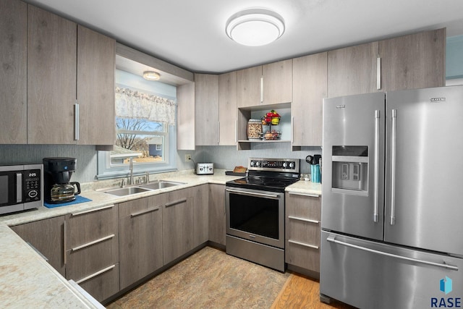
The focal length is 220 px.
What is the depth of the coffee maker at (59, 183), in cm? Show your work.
Opposite edges: (61, 157), (61, 203)
Physical size ≈ 36.3 cm
Apparent size = 203 - 157 = 46 px
Distance from the camera = focal length × physical size / apparent size = 220 × 36.3 / 46 = 173.6 cm
